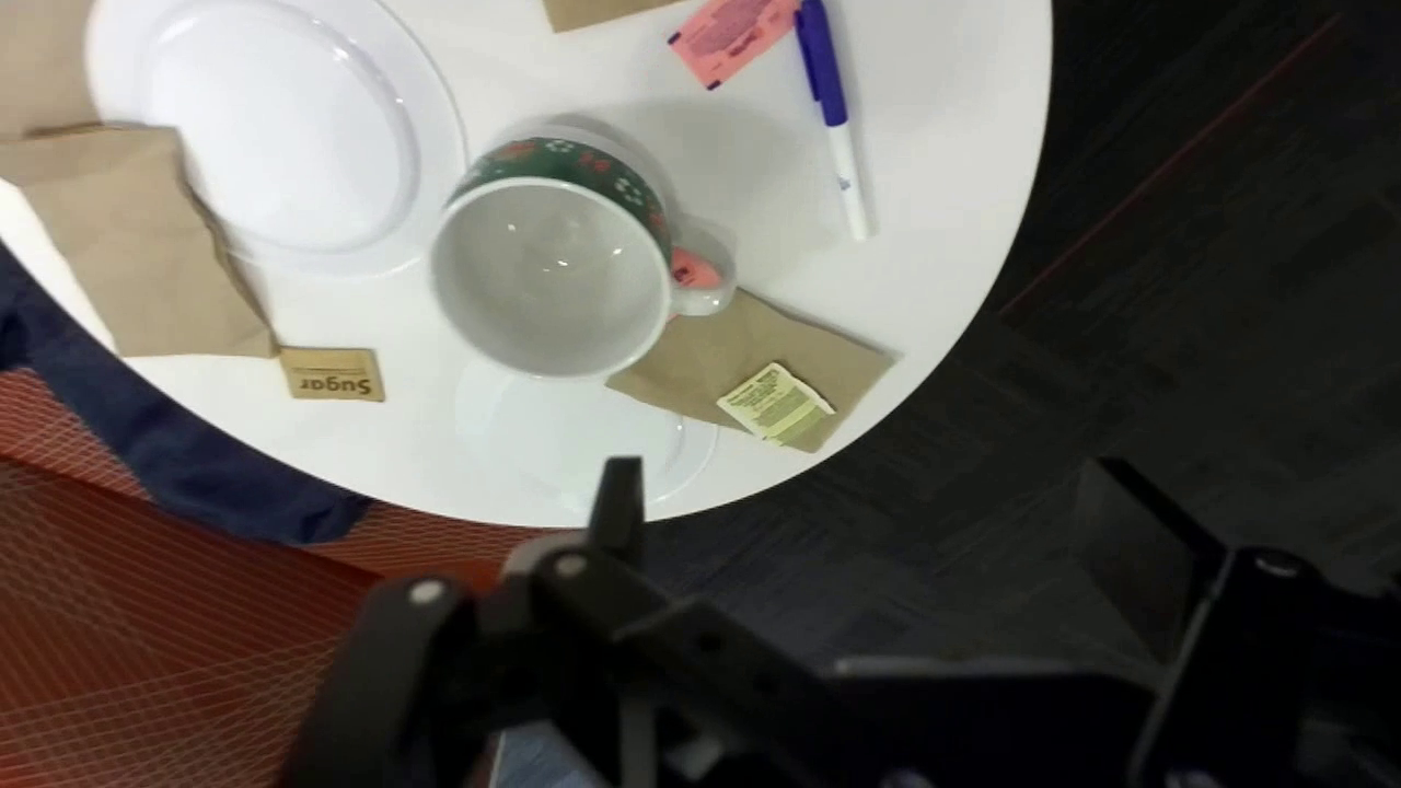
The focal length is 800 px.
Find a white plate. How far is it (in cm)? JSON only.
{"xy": [542, 428], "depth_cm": 57.1}
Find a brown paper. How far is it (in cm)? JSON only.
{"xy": [713, 351], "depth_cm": 52.1}
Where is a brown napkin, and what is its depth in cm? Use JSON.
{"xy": [100, 176], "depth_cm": 44.5}
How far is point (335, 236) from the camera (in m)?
0.469
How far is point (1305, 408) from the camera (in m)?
1.519
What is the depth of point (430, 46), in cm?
40.4
